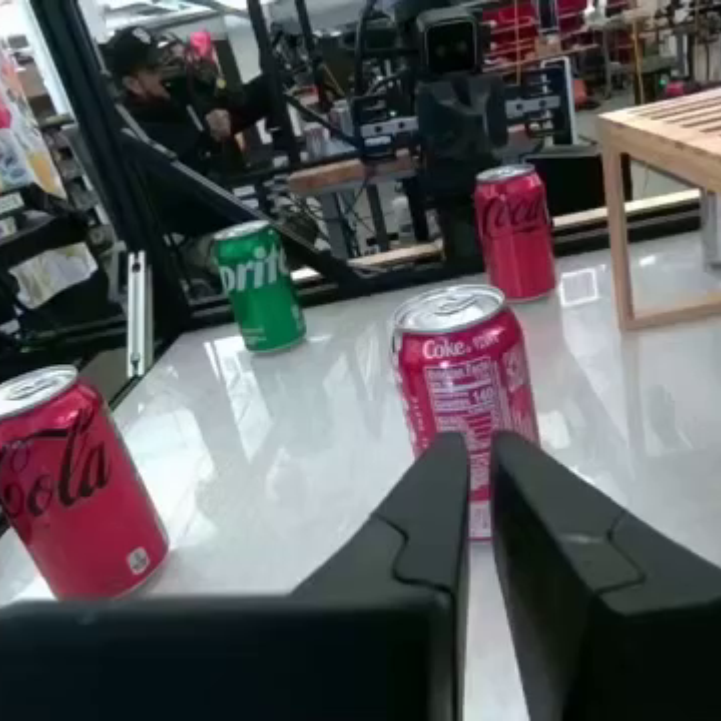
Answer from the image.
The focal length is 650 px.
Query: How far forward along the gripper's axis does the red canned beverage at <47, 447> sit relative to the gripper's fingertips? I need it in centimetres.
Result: approx. 18.8 centimeters
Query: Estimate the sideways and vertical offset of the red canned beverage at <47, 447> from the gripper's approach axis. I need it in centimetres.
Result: left: 19.4 centimeters and down: 9.8 centimeters
